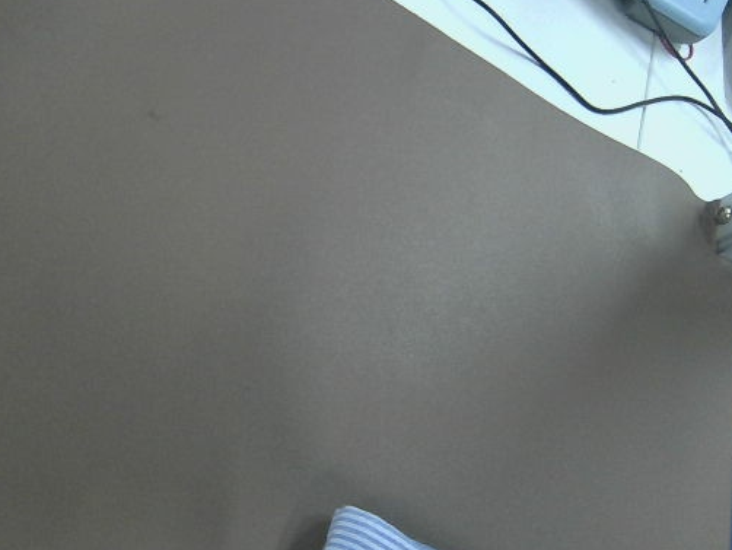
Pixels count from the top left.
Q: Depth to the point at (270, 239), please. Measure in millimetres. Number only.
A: 235
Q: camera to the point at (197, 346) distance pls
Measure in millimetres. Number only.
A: 210
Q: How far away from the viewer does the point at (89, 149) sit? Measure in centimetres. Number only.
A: 21.8
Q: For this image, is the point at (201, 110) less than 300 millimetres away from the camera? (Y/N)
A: Y
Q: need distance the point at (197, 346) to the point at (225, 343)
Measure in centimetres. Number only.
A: 0.9
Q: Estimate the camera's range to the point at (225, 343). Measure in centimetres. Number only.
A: 21.4
